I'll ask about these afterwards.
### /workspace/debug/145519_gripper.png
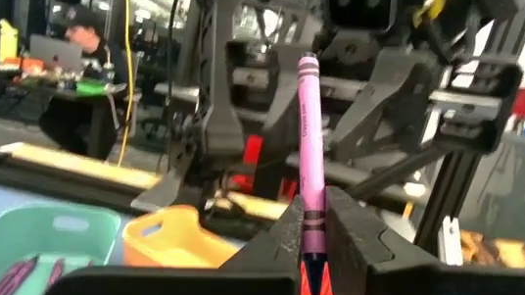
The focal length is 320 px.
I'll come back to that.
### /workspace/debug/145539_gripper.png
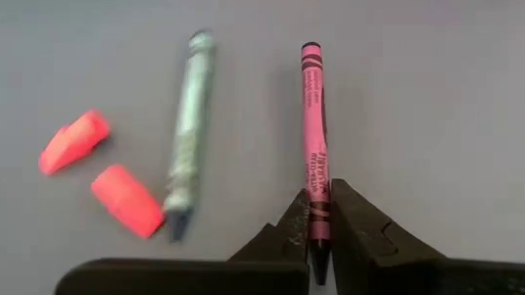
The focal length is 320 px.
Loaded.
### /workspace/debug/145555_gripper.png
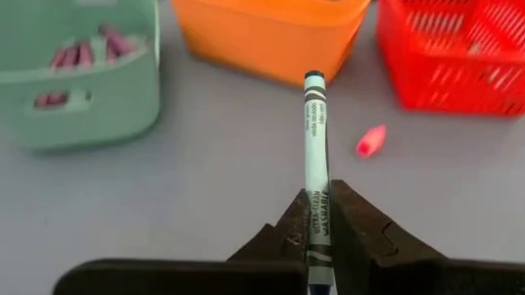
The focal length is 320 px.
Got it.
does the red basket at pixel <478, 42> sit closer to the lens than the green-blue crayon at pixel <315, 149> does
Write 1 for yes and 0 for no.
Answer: 0
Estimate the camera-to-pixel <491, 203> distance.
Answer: About 174 mm.
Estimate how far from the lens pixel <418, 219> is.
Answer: It's about 167 mm away.
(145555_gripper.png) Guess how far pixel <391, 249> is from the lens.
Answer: Roughly 61 mm.
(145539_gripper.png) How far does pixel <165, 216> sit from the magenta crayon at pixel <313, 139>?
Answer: Looks like 58 mm.
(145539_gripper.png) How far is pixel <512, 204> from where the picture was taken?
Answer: 113 mm from the camera.
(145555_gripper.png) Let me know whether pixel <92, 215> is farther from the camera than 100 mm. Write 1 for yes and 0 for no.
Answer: 1
